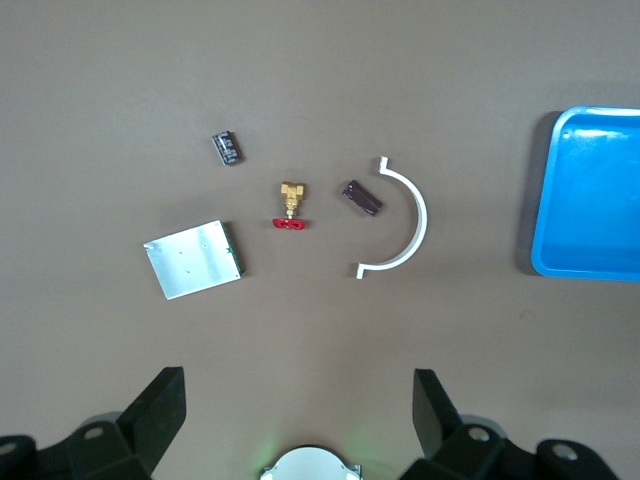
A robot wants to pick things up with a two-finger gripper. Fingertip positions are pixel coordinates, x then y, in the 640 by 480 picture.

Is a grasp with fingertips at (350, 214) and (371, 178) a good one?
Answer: Yes

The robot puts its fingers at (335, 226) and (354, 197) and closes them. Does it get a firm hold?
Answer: No

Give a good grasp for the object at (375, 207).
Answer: [[352, 208], [371, 186]]

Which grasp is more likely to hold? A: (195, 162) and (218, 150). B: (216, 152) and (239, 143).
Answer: B

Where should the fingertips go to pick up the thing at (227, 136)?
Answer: [[214, 154], [241, 142]]

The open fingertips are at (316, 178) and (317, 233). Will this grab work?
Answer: No

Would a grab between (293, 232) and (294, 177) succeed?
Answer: Yes

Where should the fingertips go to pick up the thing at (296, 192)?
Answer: [[279, 204], [304, 206]]

